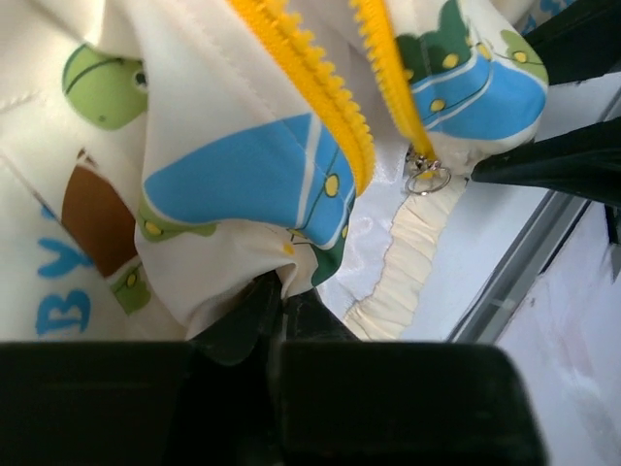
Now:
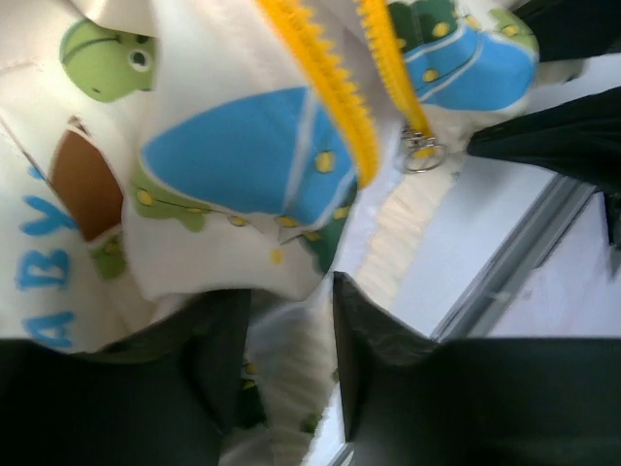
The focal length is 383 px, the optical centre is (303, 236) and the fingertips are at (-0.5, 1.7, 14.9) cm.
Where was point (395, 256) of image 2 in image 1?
[412, 268]
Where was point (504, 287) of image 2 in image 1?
[507, 295]
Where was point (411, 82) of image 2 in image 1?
[418, 111]
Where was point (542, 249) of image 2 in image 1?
[547, 253]
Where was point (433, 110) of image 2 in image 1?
[439, 137]
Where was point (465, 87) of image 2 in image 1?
[473, 117]
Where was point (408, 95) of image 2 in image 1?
[414, 124]
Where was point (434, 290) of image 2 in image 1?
[440, 302]
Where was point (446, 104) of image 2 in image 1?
[453, 132]
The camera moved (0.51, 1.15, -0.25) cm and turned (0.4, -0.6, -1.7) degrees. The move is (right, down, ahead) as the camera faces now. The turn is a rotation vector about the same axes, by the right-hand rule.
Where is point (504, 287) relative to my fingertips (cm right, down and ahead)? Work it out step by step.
Match in image 1: (507, 295)
Lens distortion: small
Without the rotation = (507, 295) rotated by (-0.4, 0.6, 1.7) degrees = (511, 304)
Disparity in y = 304 - 287 = 17 px
Pixels from centre = 304 - 236 = 68 px
Depth = (focal length · move down - pixels from centre · move ahead) / disparity = (383 · 1.15 - 68 · (-0.25)) / 17 = (440.45 - (-17)) / 17 = 457.45 / 17 = 26.9 cm
Right of the camera ≈ 14.3 cm
Down from the camera ≈ 3.6 cm
Offset = (right, down, depth) - fingertips = (14.3, 3.6, 26.9) - (-0.5, 1.7, 14.9) = (14.8, 1.9, 12.0) cm
Between the fingers? no
